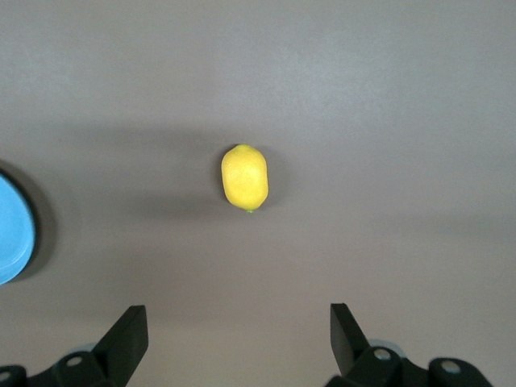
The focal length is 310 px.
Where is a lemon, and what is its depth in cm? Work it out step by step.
Position in the image: (244, 165)
Edges: (242, 144), (247, 212)
Size in pixels = sqrt((247 - 242)**2 + (212 - 144)**2) = 68 px
Actual size ~ 8.8 cm
Distance from the camera = focal length * actual size / size in pixels = 310 * 8.8 / 68 = 40.1 cm
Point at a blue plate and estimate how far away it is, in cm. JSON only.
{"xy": [17, 219], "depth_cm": 43.9}
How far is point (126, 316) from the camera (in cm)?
13.6
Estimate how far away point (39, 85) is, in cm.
40.2
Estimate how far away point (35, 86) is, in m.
0.403
